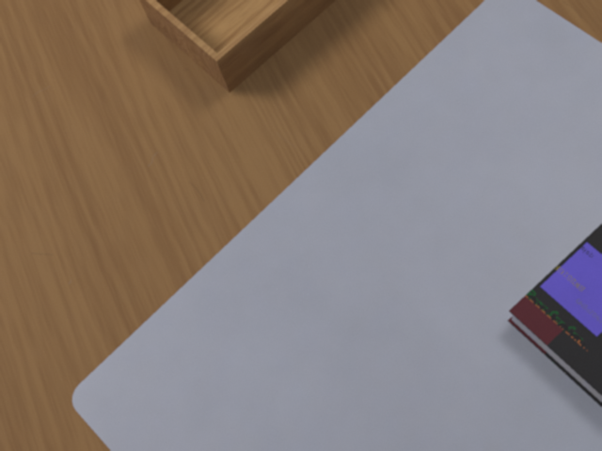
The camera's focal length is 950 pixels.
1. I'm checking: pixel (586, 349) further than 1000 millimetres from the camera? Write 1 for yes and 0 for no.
0
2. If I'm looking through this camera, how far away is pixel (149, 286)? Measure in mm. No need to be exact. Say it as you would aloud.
six hundred thirty-four millimetres
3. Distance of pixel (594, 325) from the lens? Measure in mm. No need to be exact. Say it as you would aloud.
five hundred fifty-seven millimetres
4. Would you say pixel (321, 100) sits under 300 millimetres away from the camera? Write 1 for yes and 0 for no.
0
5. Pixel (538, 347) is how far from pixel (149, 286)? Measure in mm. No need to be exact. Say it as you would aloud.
two hundred fifty-three millimetres
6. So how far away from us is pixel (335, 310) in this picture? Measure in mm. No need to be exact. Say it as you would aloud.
six hundred six millimetres
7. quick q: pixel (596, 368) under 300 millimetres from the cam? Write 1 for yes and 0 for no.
0
